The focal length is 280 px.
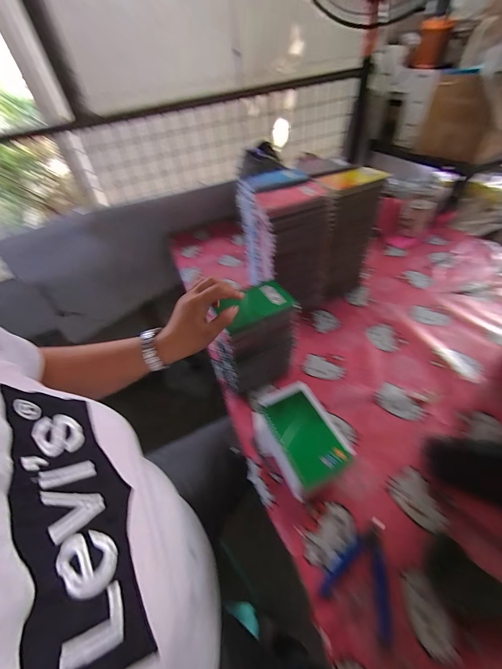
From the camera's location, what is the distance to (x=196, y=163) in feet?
3.336

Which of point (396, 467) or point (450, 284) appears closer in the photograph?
point (396, 467)

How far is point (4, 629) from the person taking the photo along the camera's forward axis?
0.444 ft

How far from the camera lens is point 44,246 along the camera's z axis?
0.956 metres

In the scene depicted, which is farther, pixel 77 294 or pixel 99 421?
pixel 77 294

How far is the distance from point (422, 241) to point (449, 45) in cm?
68.8

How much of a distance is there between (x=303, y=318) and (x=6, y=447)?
610 millimetres

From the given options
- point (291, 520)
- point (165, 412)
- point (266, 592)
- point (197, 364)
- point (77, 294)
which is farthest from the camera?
point (197, 364)

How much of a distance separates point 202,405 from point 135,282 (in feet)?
2.000

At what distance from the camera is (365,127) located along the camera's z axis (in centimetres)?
114.6

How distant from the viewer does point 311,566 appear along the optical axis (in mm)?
377

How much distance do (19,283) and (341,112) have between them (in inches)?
54.31

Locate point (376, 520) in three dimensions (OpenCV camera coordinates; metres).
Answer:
(0.184, 0.273, 0.403)

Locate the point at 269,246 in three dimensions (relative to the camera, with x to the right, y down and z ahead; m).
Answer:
(0.038, -0.180, 0.566)

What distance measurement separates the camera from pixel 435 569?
1.171 feet

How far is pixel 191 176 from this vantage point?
1.024 metres

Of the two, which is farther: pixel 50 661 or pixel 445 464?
pixel 445 464

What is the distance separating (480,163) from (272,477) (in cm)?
113.6

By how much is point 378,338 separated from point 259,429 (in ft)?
1.156

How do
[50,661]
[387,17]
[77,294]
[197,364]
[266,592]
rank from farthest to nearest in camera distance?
[197,364], [77,294], [266,592], [387,17], [50,661]

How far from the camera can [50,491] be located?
0.657ft

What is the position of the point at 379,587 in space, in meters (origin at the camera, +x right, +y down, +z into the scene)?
(0.165, 0.325, 0.354)

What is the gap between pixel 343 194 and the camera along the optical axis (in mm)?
563
